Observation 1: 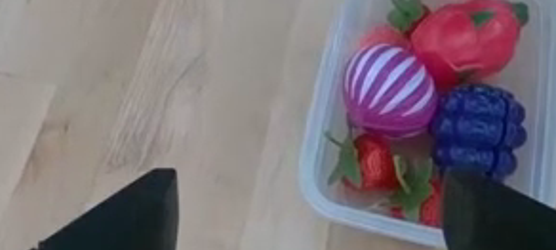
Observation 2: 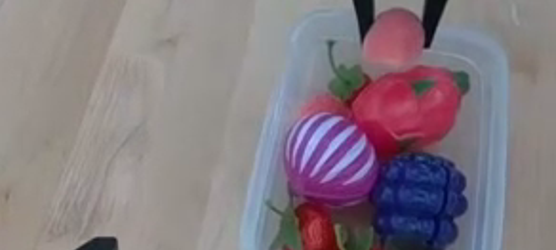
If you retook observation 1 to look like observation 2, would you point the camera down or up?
Up.
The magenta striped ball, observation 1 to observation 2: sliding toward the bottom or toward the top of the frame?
Toward the bottom.
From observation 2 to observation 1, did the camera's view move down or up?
Down.
